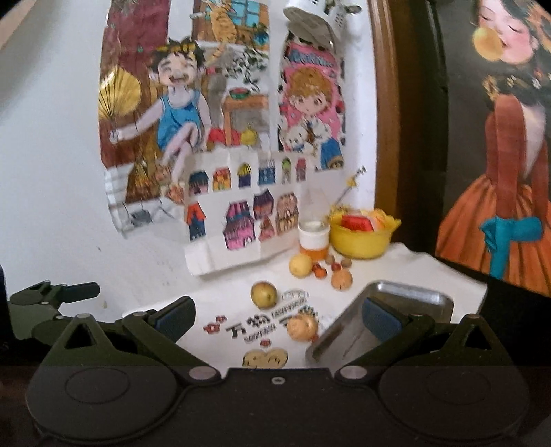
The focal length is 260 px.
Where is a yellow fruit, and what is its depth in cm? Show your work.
Position in the image: (300, 265)
Edges: (297, 277), (303, 253)
Size in the image = √((303 - 297)² + (277 - 253)²) = 25 px
True size ≈ 5.9 cm
Distance = focal length · true size / size in the image = 260 · 5.9 / 25 = 61.4 cm
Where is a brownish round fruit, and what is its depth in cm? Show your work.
Position in the image: (302, 327)
Edges: (286, 327), (317, 327)
Size in the image = 317 - 286 = 31 px
True size ≈ 5.1 cm
Distance = focal length · true size / size in the image = 260 · 5.1 / 31 = 42.8 cm
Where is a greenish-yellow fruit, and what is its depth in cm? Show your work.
Position in the image: (263, 294)
Edges: (261, 281), (266, 309)
Size in the image = √((266 - 261)² + (309 - 281)²) = 28 px
True size ≈ 5.6 cm
Distance = focal length · true size / size in the image = 260 · 5.6 / 28 = 52.0 cm
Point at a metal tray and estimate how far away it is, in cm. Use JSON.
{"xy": [406, 303], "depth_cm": 48.5}
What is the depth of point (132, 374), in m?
0.048
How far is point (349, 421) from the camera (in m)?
0.039
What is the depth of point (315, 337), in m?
0.422
